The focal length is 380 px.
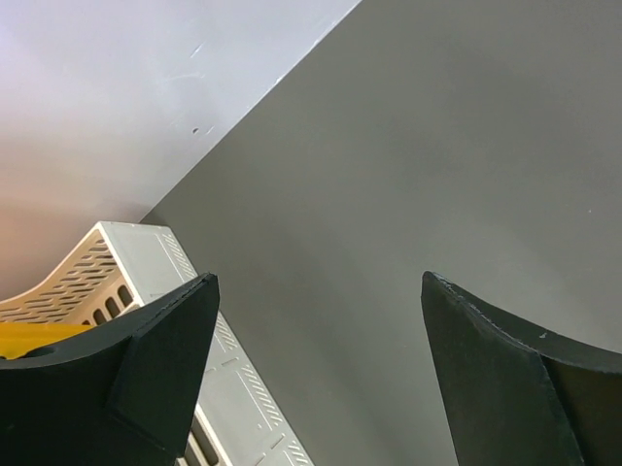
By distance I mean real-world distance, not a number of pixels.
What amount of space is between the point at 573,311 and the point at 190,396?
28.1 centimetres

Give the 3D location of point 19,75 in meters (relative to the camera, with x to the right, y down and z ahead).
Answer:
(-0.183, -0.098, 0.232)

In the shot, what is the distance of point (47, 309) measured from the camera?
39.9 cm

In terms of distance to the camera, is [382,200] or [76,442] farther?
[382,200]

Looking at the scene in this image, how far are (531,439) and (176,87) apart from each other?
1.072ft

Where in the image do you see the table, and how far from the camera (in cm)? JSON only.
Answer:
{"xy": [389, 146], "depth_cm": 33.5}

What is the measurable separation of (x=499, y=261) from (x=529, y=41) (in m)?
0.177

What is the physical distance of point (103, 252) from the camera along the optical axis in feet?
1.223

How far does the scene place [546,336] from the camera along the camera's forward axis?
0.277 feet

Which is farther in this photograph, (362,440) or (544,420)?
(362,440)

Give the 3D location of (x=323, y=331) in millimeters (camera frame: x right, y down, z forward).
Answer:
(7, 89, 347)

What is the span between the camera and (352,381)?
335mm

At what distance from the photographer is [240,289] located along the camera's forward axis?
0.380 metres

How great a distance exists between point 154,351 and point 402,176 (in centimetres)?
27.4

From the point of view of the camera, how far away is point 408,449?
1.032 feet

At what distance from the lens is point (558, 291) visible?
0.283m

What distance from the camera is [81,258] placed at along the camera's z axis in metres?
0.360
